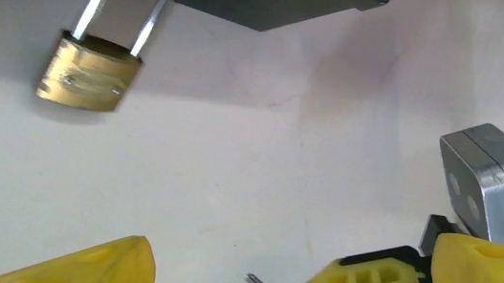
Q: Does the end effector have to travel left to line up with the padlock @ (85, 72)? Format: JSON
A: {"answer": true}
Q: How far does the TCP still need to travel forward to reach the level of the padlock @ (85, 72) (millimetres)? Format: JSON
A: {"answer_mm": 55}
